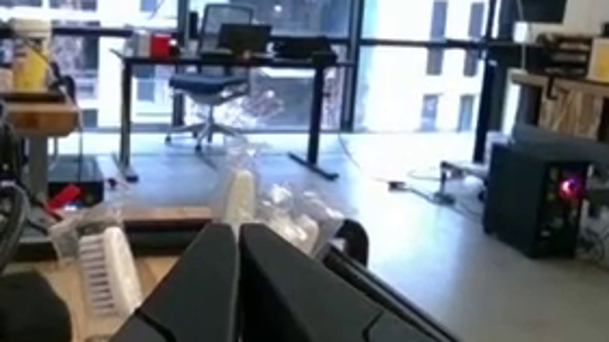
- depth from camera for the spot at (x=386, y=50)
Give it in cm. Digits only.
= 537
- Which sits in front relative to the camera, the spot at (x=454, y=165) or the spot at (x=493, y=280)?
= spot at (x=493, y=280)
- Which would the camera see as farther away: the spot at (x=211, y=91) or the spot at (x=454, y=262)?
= spot at (x=211, y=91)
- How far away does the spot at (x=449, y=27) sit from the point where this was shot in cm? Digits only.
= 547
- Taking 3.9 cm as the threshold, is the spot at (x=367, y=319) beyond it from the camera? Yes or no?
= yes
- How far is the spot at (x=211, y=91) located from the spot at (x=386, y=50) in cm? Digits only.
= 155
